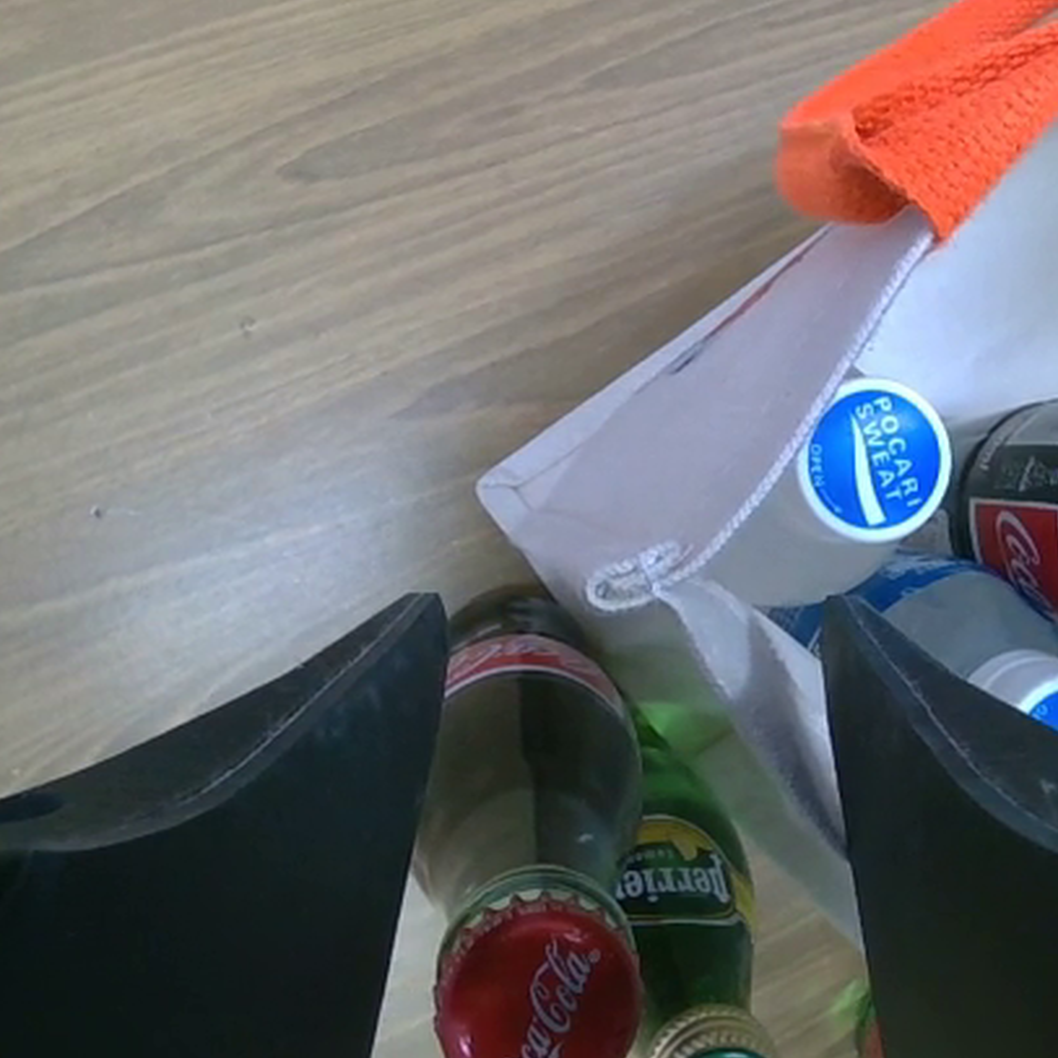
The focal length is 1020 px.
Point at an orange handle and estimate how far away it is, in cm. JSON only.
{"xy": [931, 118], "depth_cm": 13.0}
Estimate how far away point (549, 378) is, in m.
0.375
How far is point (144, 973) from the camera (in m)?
0.065
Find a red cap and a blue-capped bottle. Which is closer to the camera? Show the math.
Red cap: at (539, 976), depth: about 13.2 cm
Blue-capped bottle: at (866, 477), depth: about 17.8 cm
Depths: 13.2 < 17.8
Closer to the camera: red cap
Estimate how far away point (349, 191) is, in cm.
36.2
